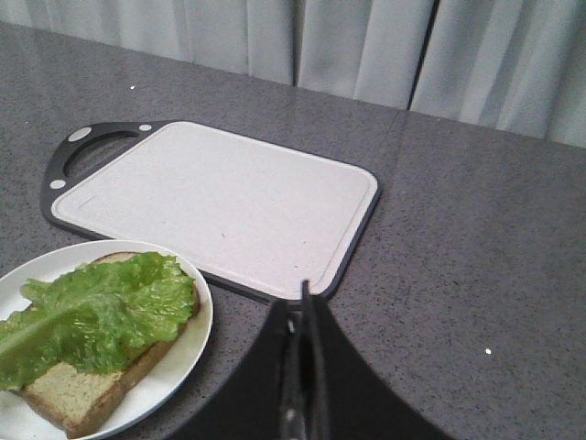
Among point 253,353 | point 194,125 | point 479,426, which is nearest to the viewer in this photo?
point 253,353

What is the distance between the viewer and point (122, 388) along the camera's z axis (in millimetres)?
307

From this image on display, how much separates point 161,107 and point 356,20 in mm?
321

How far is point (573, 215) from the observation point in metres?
0.519

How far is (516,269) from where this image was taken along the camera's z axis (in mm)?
442

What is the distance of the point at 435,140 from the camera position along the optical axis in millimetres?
646

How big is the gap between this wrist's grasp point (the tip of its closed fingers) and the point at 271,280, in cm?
28.9

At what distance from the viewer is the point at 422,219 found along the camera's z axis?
1.634 ft

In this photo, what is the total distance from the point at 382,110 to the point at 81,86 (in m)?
0.474

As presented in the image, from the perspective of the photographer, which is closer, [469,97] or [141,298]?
[141,298]

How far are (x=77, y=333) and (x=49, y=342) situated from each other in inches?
0.68

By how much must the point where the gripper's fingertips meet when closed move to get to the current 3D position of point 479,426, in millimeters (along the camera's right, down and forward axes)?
(128, 118, 198)

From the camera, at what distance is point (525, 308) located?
404 mm

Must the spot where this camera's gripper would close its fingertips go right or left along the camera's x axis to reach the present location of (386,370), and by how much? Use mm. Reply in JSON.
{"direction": "right", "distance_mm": 70}

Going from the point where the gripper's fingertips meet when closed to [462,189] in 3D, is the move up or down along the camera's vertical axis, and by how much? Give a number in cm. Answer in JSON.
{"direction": "up", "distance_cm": 5.6}

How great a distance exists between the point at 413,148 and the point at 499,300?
27.1cm

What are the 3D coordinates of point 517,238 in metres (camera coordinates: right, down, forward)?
(0.241, 0.031, 0.481)

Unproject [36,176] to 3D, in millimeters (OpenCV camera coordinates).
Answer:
(-290, -38, 519)

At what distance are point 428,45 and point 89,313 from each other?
1.897ft

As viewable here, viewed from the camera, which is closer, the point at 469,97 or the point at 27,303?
the point at 27,303

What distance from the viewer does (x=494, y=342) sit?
0.372 metres

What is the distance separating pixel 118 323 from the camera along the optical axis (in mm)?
304

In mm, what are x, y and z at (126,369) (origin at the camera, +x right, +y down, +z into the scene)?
(-111, 109, 310)

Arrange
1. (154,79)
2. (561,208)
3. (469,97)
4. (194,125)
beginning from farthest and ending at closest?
(154,79) → (469,97) → (194,125) → (561,208)

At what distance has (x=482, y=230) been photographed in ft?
1.600

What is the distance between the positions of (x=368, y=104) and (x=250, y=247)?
39.5cm
